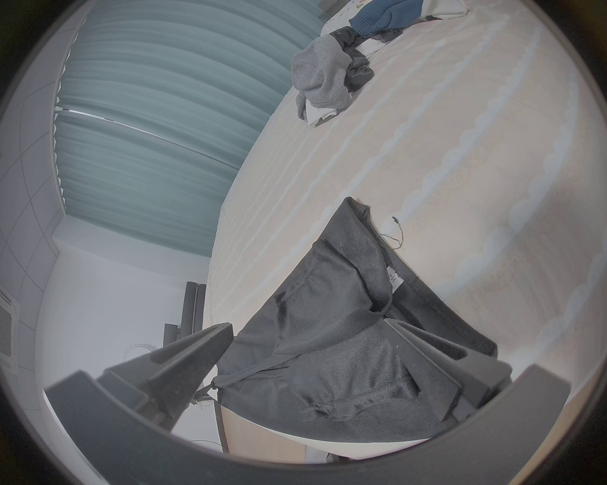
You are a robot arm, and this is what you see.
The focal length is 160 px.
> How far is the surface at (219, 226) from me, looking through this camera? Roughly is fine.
Somewhere near 1.15 m.
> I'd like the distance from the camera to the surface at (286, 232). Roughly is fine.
Maybe 0.30 m.
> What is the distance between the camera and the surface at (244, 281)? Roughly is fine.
Roughly 0.41 m from the viewpoint.
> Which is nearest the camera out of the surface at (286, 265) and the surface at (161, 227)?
Pretty sure it's the surface at (286, 265).
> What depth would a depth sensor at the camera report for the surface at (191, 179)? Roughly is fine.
About 1.42 m.
